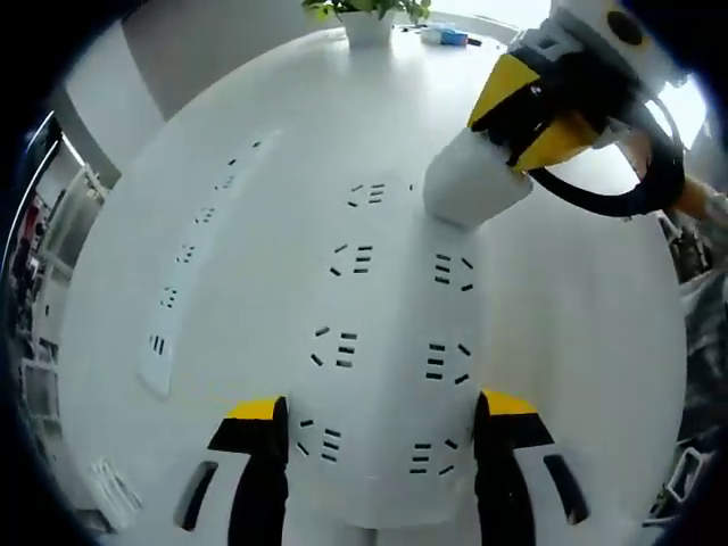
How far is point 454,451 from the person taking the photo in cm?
8.6

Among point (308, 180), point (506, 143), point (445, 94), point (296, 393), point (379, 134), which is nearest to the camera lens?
point (506, 143)

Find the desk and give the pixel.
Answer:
[592,317]

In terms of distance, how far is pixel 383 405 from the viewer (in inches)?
3.74

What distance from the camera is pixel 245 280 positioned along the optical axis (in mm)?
155

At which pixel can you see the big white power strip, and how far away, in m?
(388, 375), 0.100 m

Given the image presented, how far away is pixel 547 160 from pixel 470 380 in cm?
10.5

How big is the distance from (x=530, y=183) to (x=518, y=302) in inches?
3.19

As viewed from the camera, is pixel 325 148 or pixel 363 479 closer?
pixel 363 479

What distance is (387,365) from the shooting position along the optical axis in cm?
10.2

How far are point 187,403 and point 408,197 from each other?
21.3cm

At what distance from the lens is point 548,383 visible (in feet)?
0.38

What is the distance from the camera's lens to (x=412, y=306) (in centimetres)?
11.0

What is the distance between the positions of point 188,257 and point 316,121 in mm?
207

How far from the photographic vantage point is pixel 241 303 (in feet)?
0.49

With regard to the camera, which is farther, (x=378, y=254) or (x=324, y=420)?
(x=378, y=254)

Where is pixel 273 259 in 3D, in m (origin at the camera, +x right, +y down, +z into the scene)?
(-0.072, -0.019, 0.159)

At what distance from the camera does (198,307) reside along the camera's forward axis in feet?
0.49

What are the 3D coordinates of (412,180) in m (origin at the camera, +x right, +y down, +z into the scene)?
(0.024, -0.068, 0.141)
